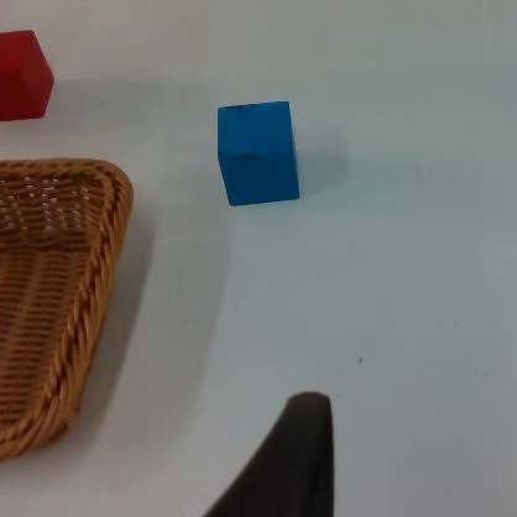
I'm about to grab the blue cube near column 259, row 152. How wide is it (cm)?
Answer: Around 5.0 centimeters across.
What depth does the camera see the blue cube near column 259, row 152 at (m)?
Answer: The camera is 0.492 meters from the blue cube near column 259, row 152.
